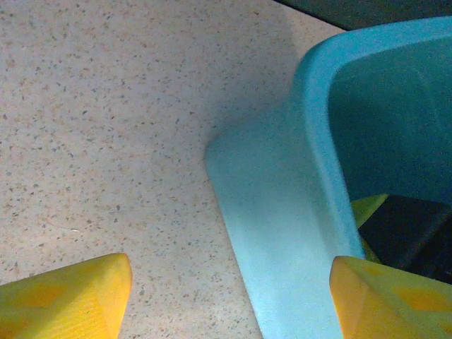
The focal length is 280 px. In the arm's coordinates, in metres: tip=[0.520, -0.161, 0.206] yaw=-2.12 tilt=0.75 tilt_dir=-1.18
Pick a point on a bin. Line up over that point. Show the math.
Bin: pixel (268, 183)
Spot straight below the gripper: (135, 225)
Error right in the picture ≈ 0.066 m
Error up in the picture ≈ 0.034 m
Picture right, in the arm's axes = (cos(yaw), sin(yaw)) = (cos(-2.12), sin(-2.12)) = (-0.522, -0.853)
Picture up, in the arm's axes = (-sin(yaw), cos(yaw)) = (0.853, -0.522)
Move = error right × picture right + error up × picture up = 0.066 × (-0.522, -0.853) + 0.034 × (0.853, -0.522) = (-0.005, -0.074) m
New position = tip + move = (0.520, -0.161) + (-0.005, -0.074) = (0.515, -0.235) m
Distance to move = √((-0.005)² + (-0.074)²) = 0.074 m
Lined up before the move (within 0.02 m)? 0.074 ≥ 0.02, so no
